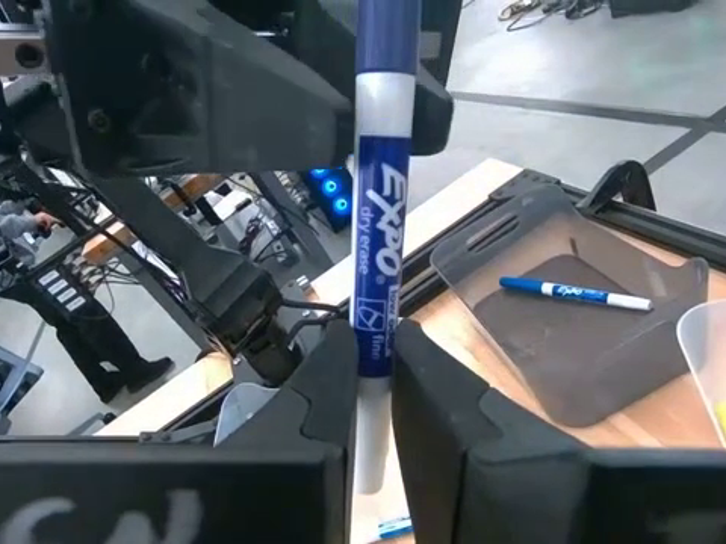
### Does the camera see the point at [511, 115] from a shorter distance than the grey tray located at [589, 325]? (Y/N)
N

